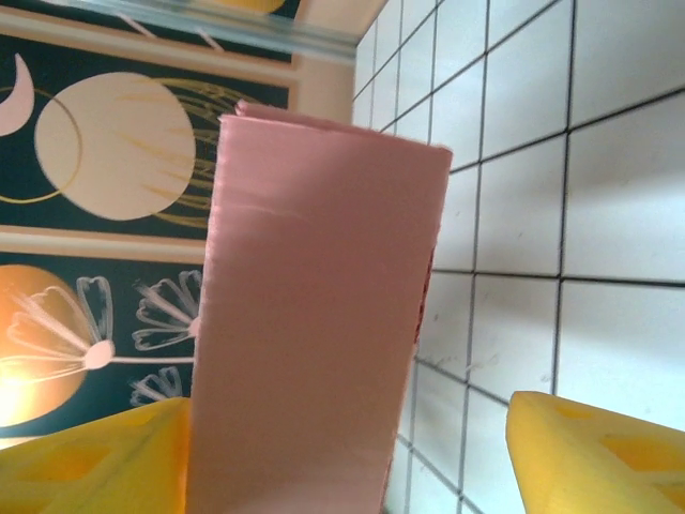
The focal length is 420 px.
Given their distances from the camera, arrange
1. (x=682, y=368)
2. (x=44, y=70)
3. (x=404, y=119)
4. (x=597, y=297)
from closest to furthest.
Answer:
(x=682, y=368) < (x=597, y=297) < (x=404, y=119) < (x=44, y=70)

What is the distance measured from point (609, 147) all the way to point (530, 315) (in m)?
0.125

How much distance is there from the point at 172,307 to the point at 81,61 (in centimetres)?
44.8

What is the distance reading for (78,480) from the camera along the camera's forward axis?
61 mm

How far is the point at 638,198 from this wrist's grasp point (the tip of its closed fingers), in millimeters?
228

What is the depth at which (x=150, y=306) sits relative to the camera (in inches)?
29.53

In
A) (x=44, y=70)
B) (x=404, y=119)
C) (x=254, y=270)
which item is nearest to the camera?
(x=254, y=270)

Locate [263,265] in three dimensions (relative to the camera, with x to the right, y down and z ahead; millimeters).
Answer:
(-15, 1, 80)

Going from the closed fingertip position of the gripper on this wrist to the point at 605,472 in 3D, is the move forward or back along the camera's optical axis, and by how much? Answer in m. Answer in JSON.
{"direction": "back", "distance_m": 0.033}

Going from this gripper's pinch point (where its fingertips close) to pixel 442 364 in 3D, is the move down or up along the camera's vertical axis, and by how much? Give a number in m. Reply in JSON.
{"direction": "down", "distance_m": 0.069}

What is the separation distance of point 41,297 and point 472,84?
0.731 meters

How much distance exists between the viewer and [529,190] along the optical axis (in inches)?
12.55

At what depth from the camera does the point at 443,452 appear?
40.8cm

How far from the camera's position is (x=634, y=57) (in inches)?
9.55

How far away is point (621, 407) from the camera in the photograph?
9.29 inches

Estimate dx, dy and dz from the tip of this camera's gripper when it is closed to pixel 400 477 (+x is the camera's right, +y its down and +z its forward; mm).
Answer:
(67, 218, 400)

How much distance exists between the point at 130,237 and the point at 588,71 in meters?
0.713

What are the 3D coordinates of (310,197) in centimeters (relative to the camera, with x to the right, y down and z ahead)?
(-0.6, -1.2, 7.9)

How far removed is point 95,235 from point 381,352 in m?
0.775

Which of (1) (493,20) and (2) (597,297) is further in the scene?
(1) (493,20)

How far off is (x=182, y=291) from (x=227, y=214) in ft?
2.432

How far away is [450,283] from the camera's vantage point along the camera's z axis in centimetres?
41.8

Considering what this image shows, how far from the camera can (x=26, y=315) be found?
69.3 centimetres

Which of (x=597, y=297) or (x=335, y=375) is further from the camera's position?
(x=597, y=297)

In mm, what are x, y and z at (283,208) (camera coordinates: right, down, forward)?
(-11, -10, 79)

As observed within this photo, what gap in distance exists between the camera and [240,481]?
8.7cm
